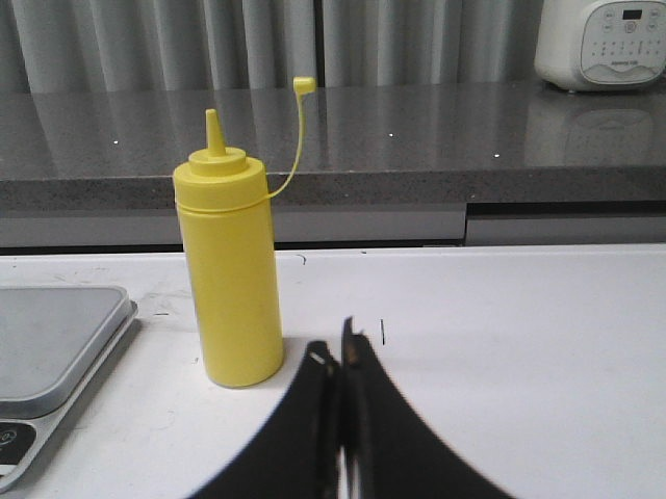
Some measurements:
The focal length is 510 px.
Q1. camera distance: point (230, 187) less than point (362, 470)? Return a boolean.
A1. false

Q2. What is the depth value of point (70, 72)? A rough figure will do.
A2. 118 cm

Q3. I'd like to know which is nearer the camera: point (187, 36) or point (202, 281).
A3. point (202, 281)

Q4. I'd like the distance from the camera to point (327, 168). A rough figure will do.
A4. 57 cm

